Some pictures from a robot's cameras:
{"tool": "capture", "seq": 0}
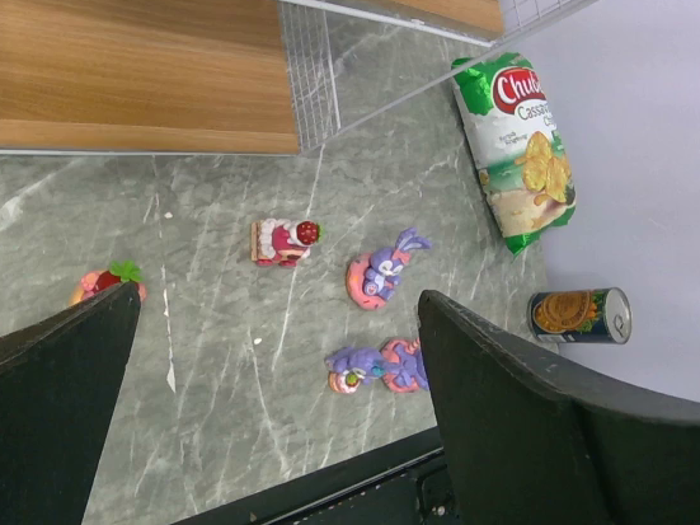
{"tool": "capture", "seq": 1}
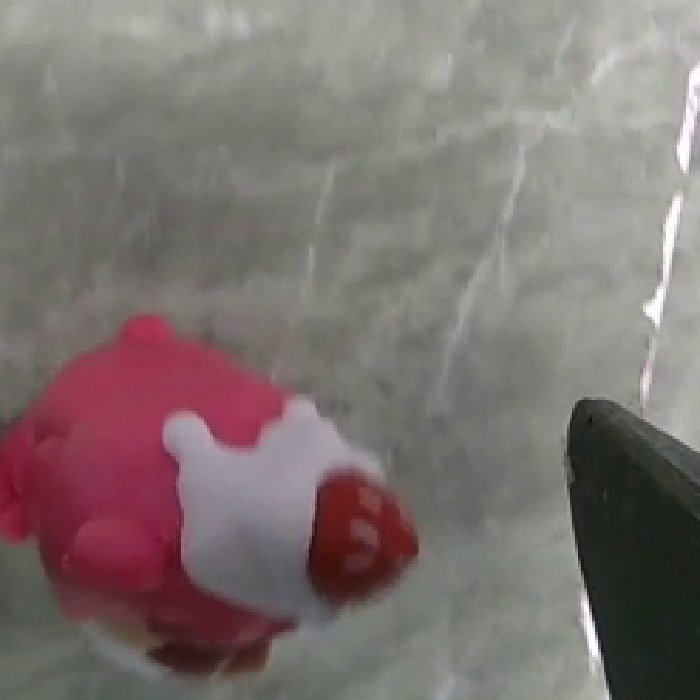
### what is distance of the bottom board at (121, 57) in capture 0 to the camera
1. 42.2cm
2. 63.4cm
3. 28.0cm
1

